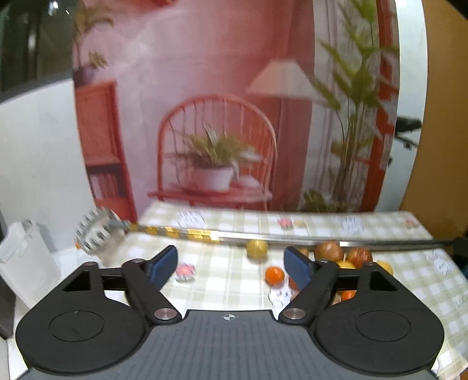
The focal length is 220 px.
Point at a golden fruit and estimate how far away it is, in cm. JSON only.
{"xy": [256, 248], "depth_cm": 43.0}
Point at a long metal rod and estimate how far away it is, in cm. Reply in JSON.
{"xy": [292, 240], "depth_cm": 46.0}
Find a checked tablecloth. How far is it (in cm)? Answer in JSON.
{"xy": [222, 281], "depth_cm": 39.5}
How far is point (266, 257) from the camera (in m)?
0.450
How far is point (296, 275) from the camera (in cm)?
10.5
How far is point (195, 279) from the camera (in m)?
0.397
